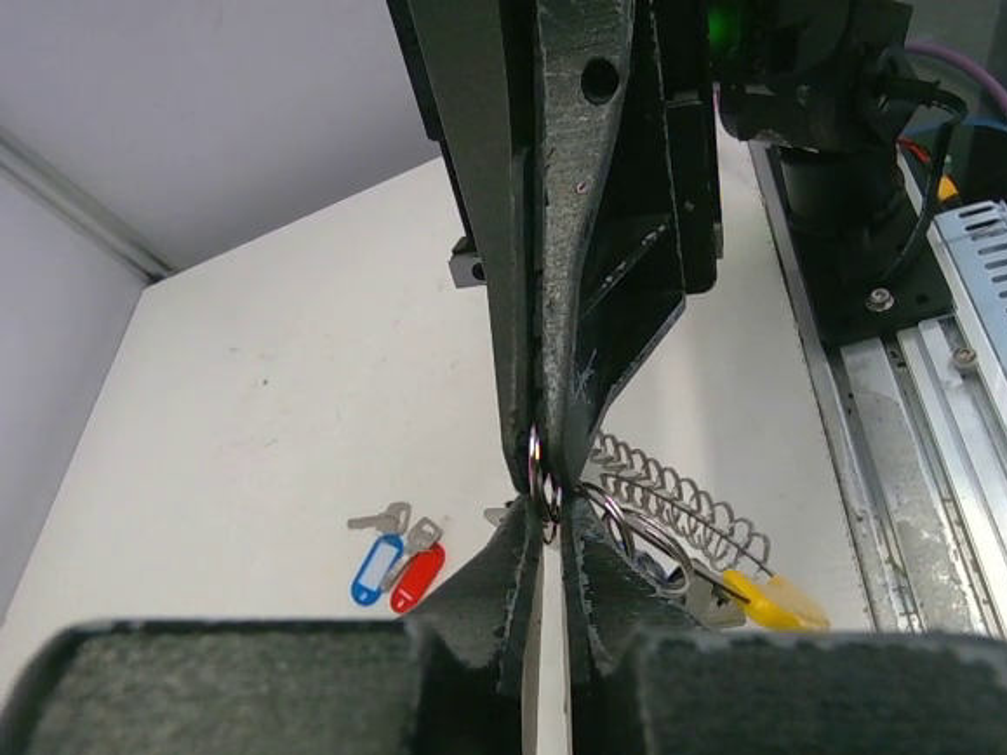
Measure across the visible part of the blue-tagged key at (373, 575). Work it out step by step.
Real size ≈ 4.9 cm
Edge pixels: (359, 604), (394, 534)
Size in the image = √((394 − 359)² + (604 − 534)²) = 78 px
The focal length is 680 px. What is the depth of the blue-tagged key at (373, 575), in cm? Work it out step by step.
Distance from the camera = focal length × real size ÷ size in the image = 680 × 4.9 ÷ 78 = 42.7 cm
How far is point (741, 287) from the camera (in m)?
0.43
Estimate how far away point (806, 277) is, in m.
0.41
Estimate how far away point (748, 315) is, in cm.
41.8
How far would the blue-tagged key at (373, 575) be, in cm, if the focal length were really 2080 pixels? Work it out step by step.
Distance from the camera = focal length × real size ÷ size in the image = 2080 × 4.9 ÷ 78 = 130.7 cm
